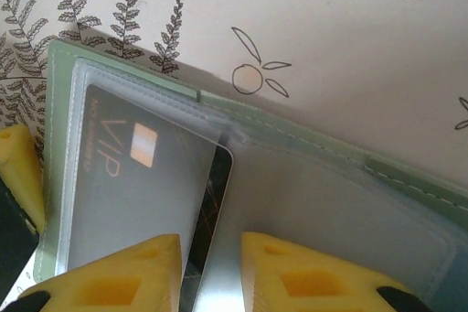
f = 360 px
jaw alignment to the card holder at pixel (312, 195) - 24 mm right, 18 mm up
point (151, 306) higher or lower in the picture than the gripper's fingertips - lower
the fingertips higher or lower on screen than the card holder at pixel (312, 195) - lower
